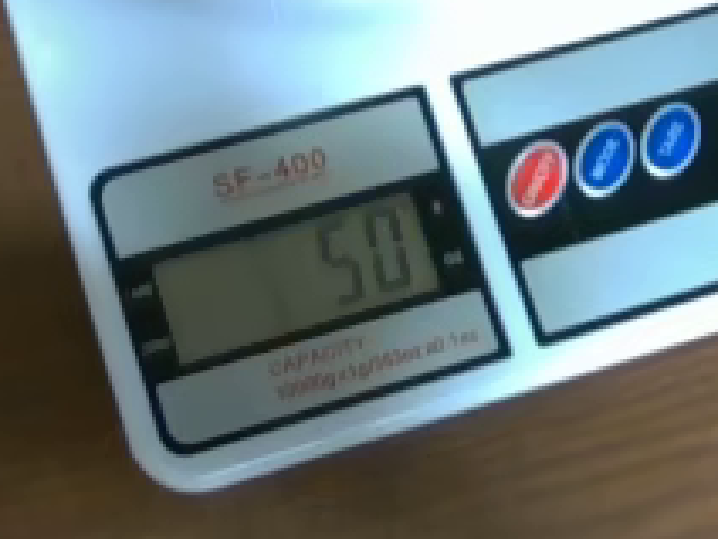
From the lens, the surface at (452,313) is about 0.210 m away.
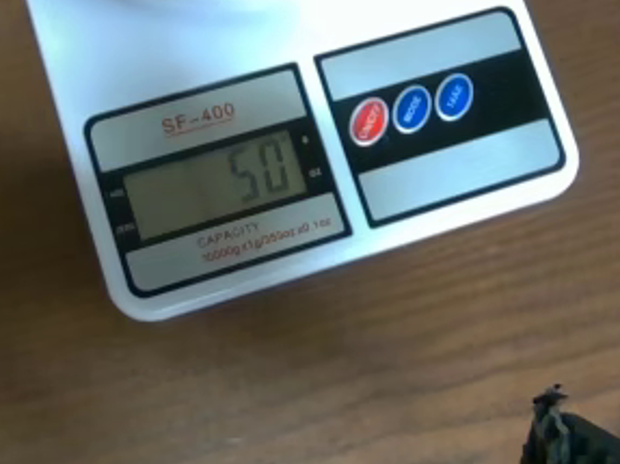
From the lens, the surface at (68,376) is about 0.201 m away.
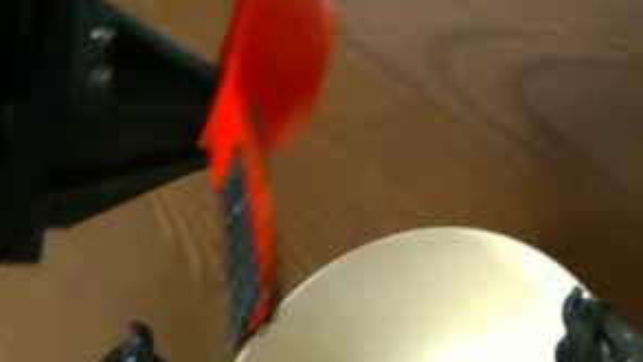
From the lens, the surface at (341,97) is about 0.569 m away.
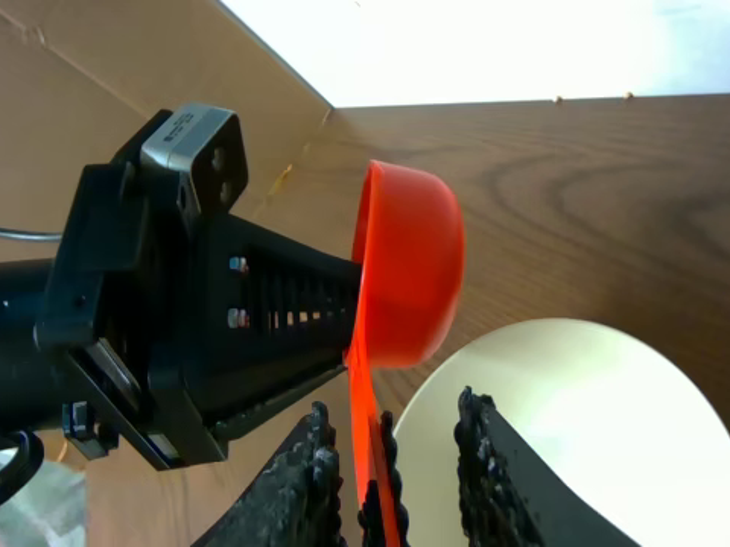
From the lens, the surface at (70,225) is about 0.131 m away.
